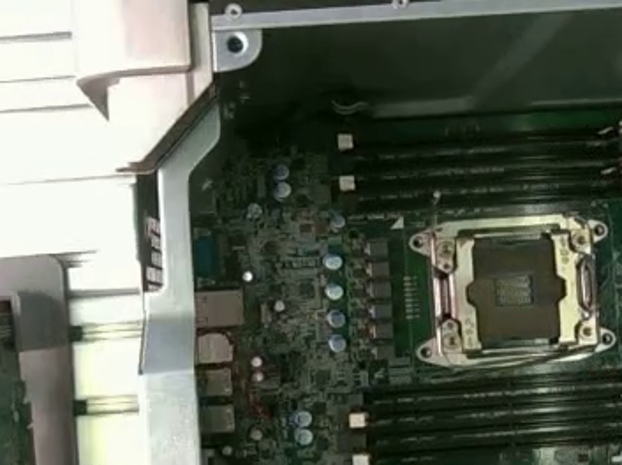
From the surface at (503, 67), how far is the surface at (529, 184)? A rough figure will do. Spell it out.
seventy-six millimetres
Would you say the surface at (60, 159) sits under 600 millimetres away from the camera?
yes
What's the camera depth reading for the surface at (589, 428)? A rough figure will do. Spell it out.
three hundred fifty-three millimetres
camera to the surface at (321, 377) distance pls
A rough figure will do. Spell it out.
three hundred forty-nine millimetres
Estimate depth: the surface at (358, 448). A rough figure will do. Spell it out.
three hundred thirty-five millimetres
